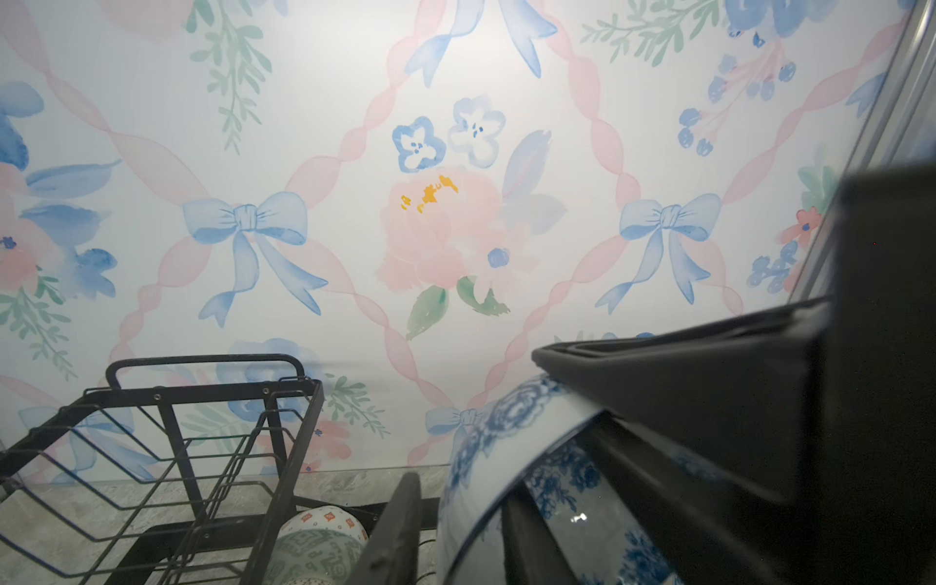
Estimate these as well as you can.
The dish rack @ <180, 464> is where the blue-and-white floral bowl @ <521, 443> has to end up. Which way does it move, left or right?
left
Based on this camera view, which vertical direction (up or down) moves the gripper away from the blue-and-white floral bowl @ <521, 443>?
down
